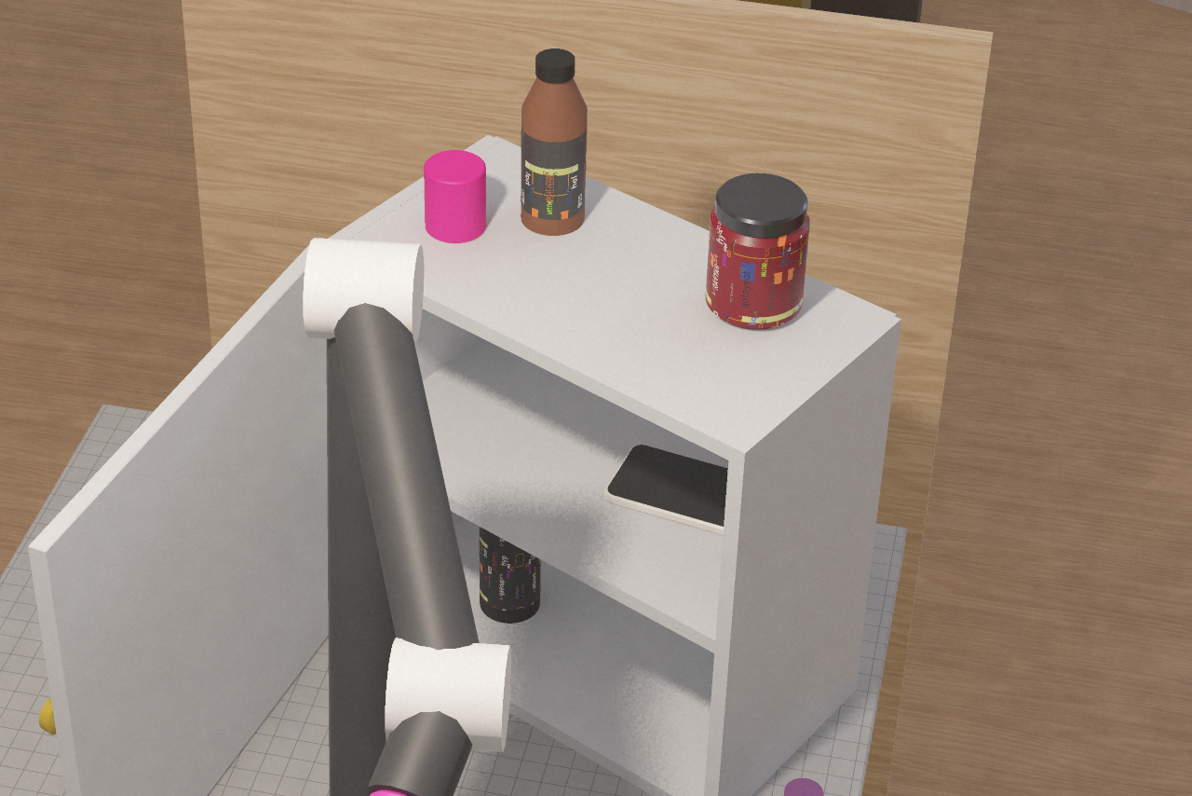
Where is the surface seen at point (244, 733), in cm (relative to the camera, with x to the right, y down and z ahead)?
(-28.8, 27.4, 206.5)

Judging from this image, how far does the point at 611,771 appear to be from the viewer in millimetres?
2063

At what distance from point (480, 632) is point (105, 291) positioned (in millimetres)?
1950

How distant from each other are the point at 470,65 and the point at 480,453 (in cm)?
56.6

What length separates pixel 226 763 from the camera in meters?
2.048

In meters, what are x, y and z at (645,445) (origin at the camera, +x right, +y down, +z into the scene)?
(0.041, 0.039, 2.077)

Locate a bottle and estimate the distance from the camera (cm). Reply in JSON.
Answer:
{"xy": [553, 147], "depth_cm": 192.8}

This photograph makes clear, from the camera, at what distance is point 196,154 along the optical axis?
262.3cm

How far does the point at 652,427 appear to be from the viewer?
2.095m

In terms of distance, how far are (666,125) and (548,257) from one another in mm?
561

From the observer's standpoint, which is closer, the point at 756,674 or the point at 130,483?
the point at 130,483

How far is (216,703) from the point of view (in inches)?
78.63

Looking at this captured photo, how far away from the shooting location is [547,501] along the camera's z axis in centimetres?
201.7

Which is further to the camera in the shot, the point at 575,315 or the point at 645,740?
the point at 645,740

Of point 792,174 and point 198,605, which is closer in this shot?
point 198,605

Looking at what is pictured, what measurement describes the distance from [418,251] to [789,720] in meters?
0.668

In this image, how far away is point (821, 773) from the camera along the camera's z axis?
2.068 m

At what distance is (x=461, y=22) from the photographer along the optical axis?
8.071 ft
